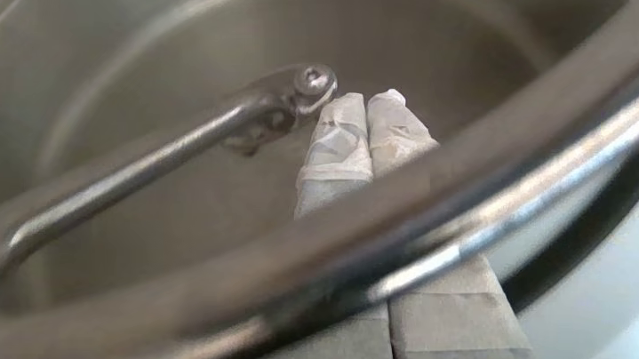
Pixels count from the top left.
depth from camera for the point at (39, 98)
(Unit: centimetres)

Around 31.4 cm.

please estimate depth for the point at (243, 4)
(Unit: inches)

Around 14.4 in.

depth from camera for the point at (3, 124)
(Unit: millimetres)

Around 291 mm.

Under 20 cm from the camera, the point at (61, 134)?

No.

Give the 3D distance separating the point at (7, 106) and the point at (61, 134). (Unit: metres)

Around 0.035 m.

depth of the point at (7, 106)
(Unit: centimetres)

Around 29.5 cm.

